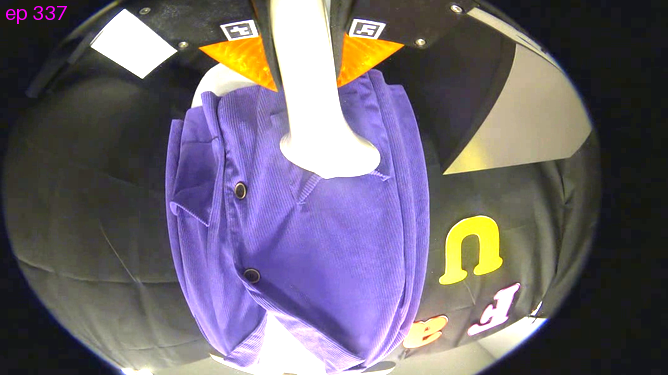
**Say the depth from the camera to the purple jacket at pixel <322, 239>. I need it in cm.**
23.6 centimetres

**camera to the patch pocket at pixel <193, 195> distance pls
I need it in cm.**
23.5 centimetres

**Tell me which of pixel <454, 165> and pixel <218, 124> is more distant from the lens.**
pixel <454, 165>

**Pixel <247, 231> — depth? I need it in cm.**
23.3 centimetres

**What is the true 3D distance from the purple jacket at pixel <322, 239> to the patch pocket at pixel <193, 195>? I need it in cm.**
18.7 centimetres

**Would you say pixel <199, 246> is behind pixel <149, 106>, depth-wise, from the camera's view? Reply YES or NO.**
NO

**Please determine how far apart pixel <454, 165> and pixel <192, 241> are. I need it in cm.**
43.1 centimetres

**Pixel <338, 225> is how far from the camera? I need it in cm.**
23.7 centimetres

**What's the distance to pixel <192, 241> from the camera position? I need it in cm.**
24.5 centimetres

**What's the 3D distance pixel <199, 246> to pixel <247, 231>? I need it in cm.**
9.5 centimetres

